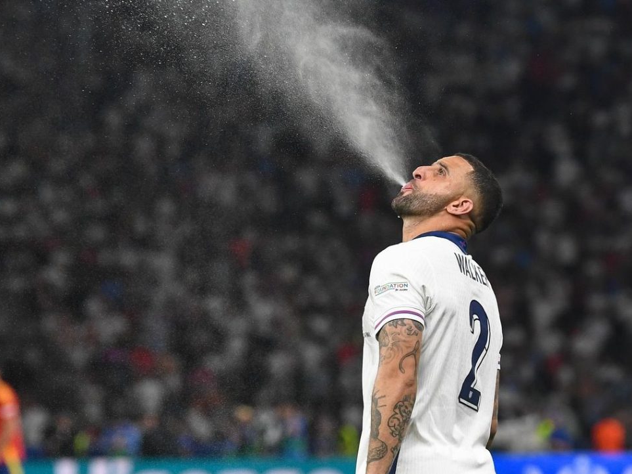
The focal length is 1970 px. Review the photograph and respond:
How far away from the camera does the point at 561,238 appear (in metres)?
28.1

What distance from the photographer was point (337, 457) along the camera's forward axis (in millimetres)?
20390

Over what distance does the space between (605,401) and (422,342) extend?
18.0 m

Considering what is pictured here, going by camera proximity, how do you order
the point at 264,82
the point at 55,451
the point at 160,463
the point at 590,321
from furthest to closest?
the point at 590,321
the point at 55,451
the point at 160,463
the point at 264,82

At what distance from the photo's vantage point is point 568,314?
26739mm

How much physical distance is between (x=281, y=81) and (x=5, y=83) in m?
17.8

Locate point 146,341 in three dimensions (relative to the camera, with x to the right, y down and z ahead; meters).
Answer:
(-2.17, 1.34, 25.32)

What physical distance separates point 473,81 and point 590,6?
277 centimetres

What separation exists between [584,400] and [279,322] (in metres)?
4.31

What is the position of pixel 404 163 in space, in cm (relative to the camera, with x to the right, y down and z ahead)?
(45, -38, 1006)

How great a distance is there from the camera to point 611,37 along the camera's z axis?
3159 centimetres

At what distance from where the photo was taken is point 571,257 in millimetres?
27864

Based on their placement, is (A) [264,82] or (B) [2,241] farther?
(B) [2,241]

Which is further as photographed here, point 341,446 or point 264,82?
point 341,446

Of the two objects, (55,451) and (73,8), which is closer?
(55,451)

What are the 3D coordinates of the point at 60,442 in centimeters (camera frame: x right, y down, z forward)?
(-285, 229, 2199)

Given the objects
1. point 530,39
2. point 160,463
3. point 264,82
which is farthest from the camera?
point 530,39

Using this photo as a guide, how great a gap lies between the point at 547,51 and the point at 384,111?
2114cm

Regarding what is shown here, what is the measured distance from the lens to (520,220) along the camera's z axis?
1133 inches

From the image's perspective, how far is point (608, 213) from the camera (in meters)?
28.5

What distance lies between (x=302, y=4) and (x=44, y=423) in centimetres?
1155

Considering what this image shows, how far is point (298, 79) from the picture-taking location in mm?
11219

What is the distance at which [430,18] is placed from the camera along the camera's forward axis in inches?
1197
